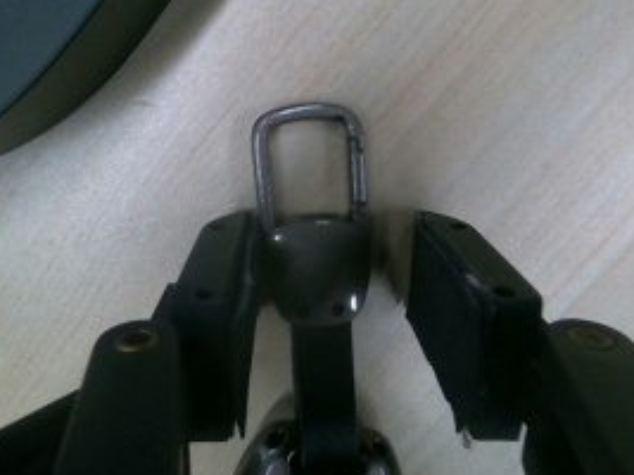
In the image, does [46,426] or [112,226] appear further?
[112,226]

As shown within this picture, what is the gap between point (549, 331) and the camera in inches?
2.73

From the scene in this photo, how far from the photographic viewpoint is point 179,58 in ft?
0.314

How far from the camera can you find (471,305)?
72 mm

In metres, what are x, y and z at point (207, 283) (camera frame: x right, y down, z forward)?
(-0.015, 0.006, 0.072)

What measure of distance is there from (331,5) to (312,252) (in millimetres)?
47

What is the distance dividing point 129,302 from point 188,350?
0.047 meters

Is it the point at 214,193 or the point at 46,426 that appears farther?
the point at 214,193

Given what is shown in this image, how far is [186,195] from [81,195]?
2.1 cm

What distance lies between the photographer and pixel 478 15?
0.321ft

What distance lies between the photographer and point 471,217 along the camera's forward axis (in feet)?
0.359

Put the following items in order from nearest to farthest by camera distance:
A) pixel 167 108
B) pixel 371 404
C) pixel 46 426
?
pixel 46 426, pixel 167 108, pixel 371 404

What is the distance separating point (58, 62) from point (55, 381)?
76 mm

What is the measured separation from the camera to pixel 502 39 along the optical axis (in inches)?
3.91

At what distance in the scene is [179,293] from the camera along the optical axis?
7.0 centimetres

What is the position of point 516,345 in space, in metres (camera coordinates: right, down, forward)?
(0.026, 0.014, 0.071)

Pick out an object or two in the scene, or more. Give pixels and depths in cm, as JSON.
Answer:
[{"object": "grey metal snap clip", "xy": [312, 169], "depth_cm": 10.4}]

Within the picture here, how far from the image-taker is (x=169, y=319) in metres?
0.069
